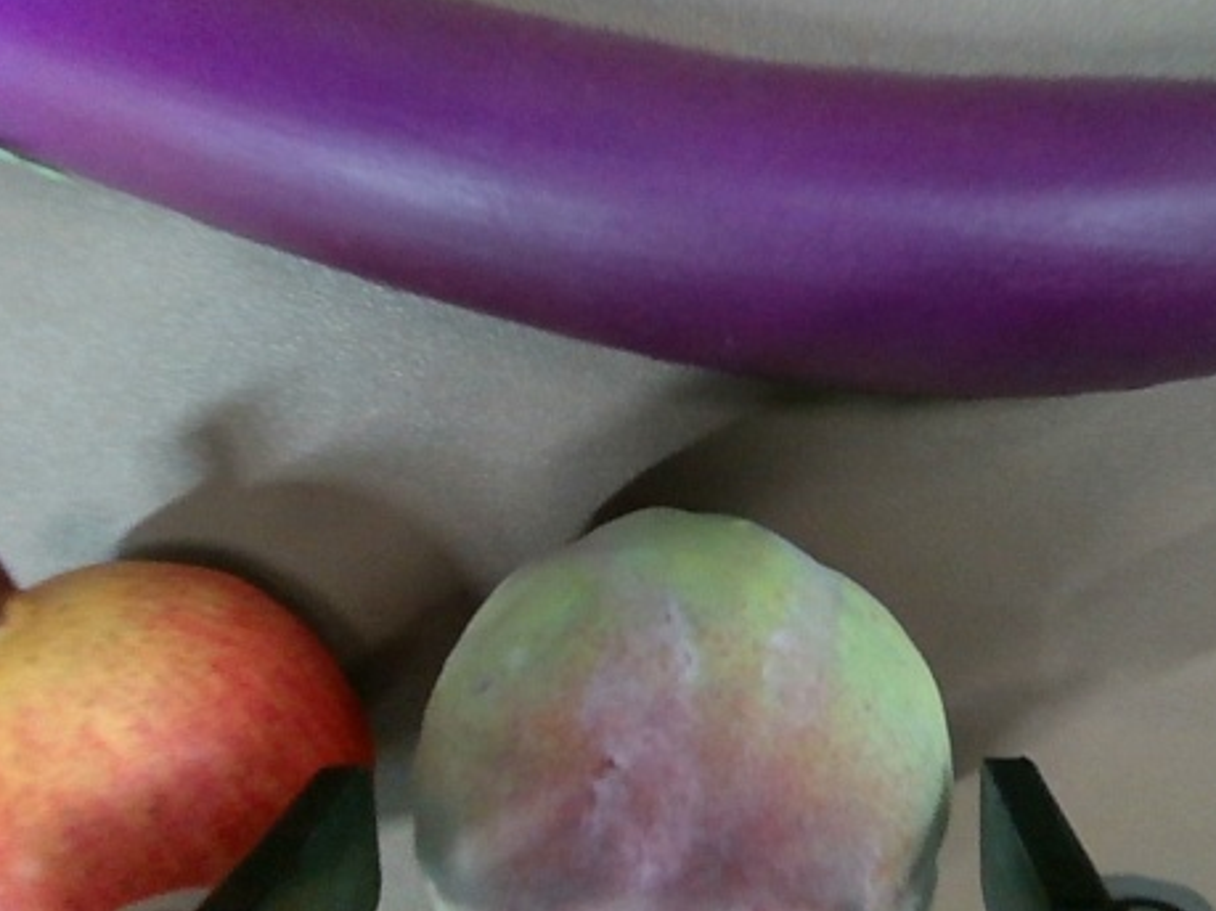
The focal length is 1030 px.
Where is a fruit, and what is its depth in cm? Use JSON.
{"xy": [679, 771], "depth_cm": 12.3}
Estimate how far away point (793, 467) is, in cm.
16.5
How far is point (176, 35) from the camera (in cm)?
12.0
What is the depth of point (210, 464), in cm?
17.6
